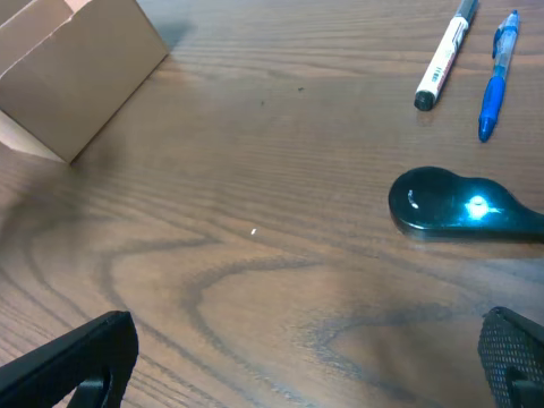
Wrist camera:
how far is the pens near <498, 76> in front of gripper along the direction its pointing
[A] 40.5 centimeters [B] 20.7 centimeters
B
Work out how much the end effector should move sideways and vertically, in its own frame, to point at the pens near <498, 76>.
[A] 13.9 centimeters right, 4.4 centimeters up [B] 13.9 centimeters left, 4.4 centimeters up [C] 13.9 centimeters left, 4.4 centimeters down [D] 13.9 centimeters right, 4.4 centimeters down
A
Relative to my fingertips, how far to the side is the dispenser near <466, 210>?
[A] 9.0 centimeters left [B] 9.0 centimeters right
B
